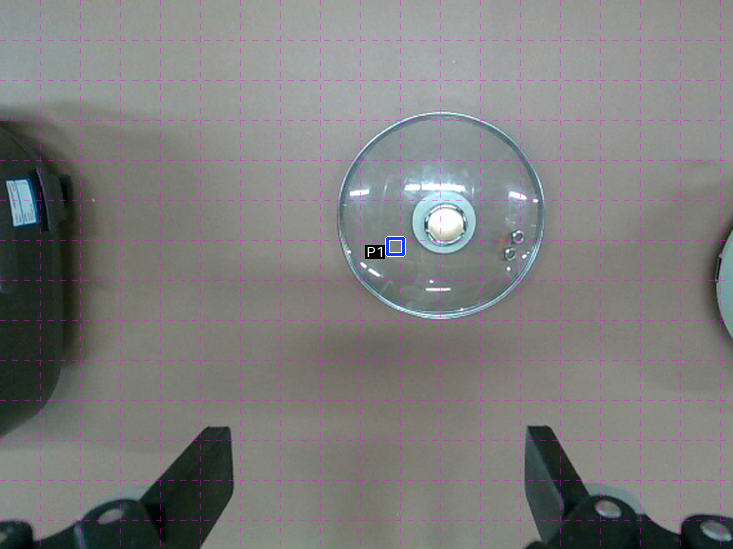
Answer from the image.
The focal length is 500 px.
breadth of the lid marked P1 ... 24 centimetres.
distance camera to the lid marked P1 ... 58 centimetres.
